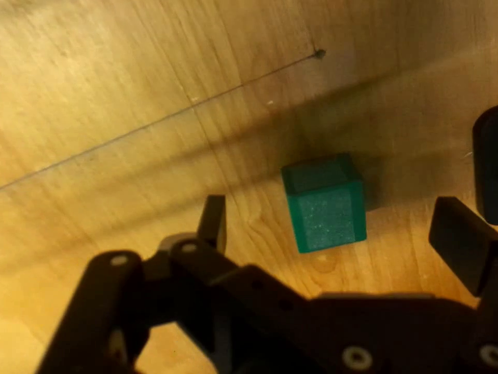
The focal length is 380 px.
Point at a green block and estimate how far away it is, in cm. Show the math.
Position in the image: (324, 190)
Edge pixels: (289, 210), (363, 194)
Span in the image = √((363 − 289)² + (210 − 194)²) = 76 px
Physical span ≈ 3.7 cm
Distance = focal length × physical span ÷ span in the image = 380 × 3.7 ÷ 76 = 18.5 cm
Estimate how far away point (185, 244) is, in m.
0.11
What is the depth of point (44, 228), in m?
0.25
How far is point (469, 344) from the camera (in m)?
0.07
